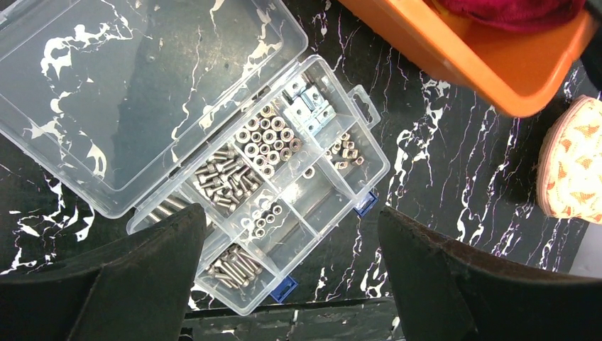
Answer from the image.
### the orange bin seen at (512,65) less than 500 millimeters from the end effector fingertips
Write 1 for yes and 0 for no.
1

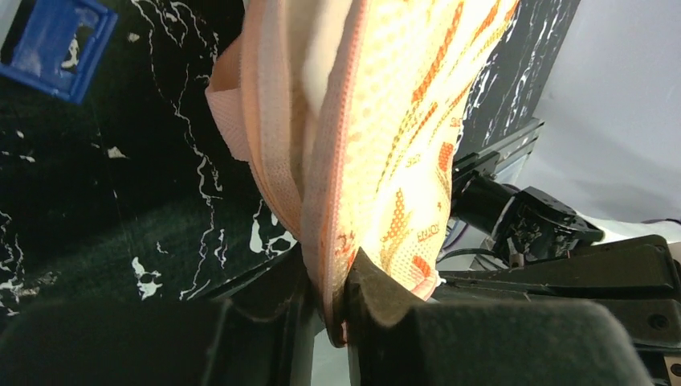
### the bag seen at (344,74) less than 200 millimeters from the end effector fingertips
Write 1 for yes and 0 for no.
1

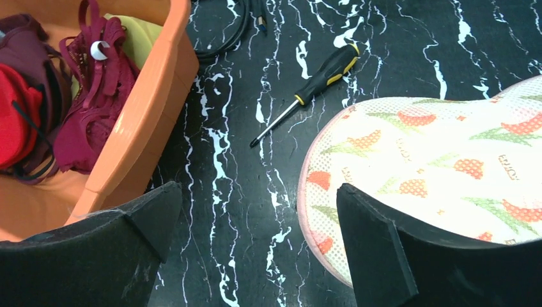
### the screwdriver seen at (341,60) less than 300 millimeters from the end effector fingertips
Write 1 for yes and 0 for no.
1

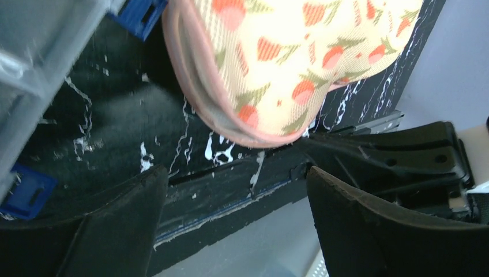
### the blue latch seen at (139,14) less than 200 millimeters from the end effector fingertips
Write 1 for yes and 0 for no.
1

